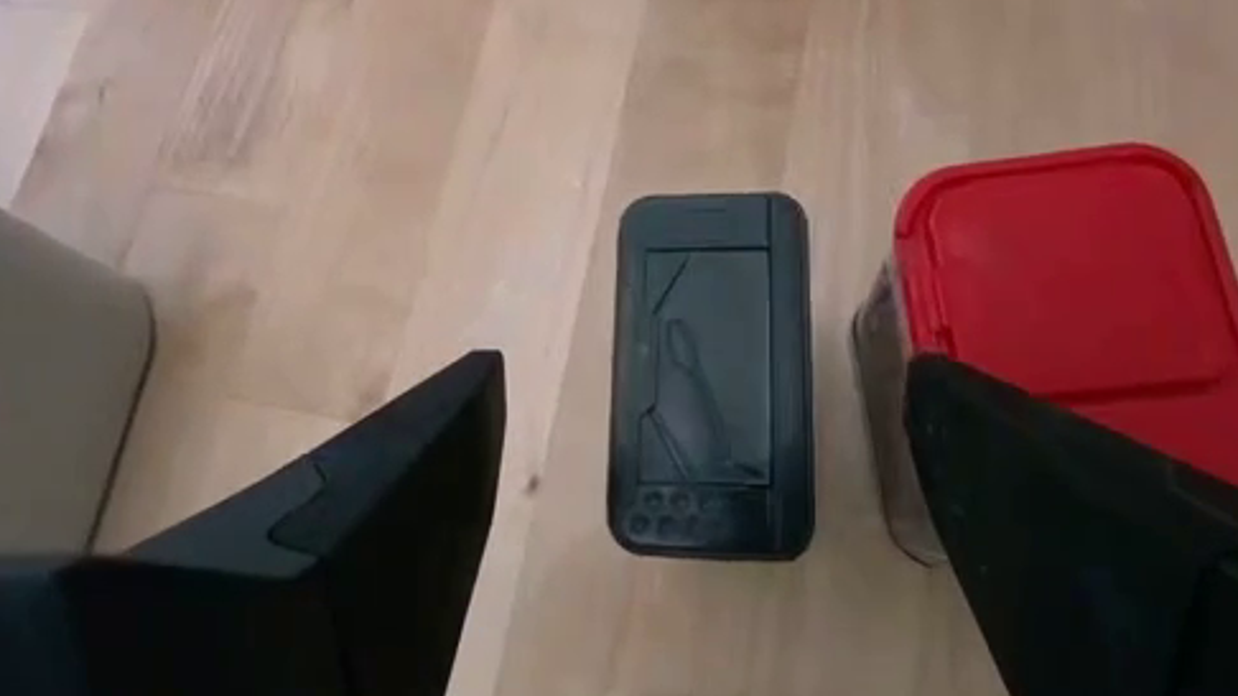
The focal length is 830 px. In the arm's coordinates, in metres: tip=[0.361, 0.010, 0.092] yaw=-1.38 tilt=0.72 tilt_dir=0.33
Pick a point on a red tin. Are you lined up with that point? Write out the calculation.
Red tin: at (1094, 312)
Where the gripper would land if lowered straight down: (708, 422)
Error right in the image ≈ 0.057 m
Error up in the image ≈ 0.014 m
Image right, in the arm's axes = (cos(yaw), sin(yaw)) = (cos(-1.38), sin(-1.38)) = (0.190, -0.982)
Image up, in the arm's axes = (-sin(yaw), cos(yaw)) = (0.982, 0.190)
Move = error right · image right + error up · image up = 0.057 · (0.190, -0.982) + 0.014 · (0.982, 0.190) = (0.025, -0.053) m
Goal = tip + move = (0.361, 0.010) + (0.025, -0.053) = (0.386, -0.043) m
Length of the move = √(0.025² + (-0.053)²) = 0.059 m
Lined up (within 0.02 m)? 0.059 ≥ 0.02, so no
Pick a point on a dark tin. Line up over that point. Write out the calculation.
Dark tin: at (714, 376)
Where the gripper would land if lowered straight down: (708, 422)
Error right in the image ≈ 0.001 m
Error up in the image ≈ 0.007 m
Image right, in the arm's axes = (cos(yaw), sin(yaw)) = (cos(-1.38), sin(-1.38)) = (0.190, -0.982)
Image up, in the arm's axes = (-sin(yaw), cos(yaw)) = (0.982, 0.190)
Move = error right · image right + error up · image up = 0.001 · (0.190, -0.982) + 0.007 · (0.982, 0.190) = (0.007, 0.000) m
Goal = tip + move = (0.361, 0.010) + (0.007, 0.000) = (0.368, 0.010) m
Length of the move = √(0.007² + 0.000²) = 0.007 m
Lined up before moving (within 0.02 m)? 0.007 < 0.02, so yes
